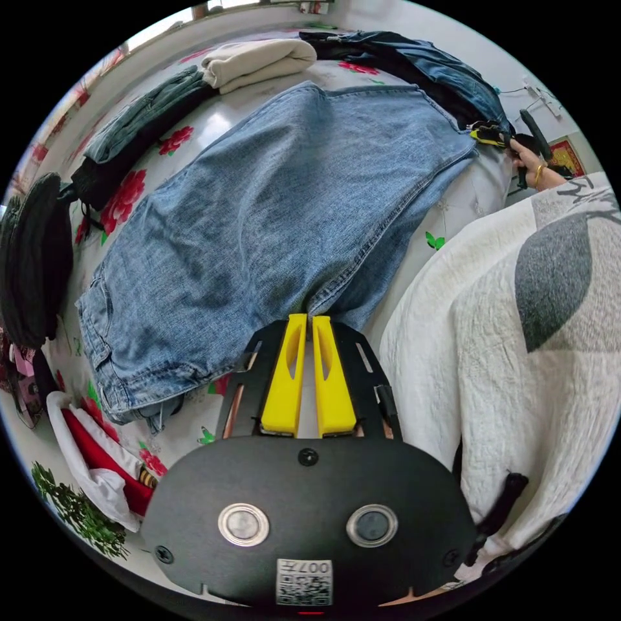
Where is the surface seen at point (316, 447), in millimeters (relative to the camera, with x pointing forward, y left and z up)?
(48, -1, -41)

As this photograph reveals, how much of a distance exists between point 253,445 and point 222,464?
0.01 m

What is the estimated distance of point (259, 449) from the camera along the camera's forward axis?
47 mm

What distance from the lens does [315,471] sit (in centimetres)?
4.2

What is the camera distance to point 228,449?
4.5 centimetres

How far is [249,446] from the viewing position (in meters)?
0.05

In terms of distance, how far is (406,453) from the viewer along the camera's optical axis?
0.146 ft

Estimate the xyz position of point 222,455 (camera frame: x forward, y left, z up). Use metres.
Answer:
(0.043, 0.028, -0.044)

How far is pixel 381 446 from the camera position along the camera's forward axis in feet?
0.16

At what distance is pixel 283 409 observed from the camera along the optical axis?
0.215ft

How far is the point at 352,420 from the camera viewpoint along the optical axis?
6.2 cm

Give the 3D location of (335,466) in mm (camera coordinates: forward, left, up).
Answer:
(43, -7, -45)

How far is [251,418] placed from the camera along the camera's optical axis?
0.201 ft
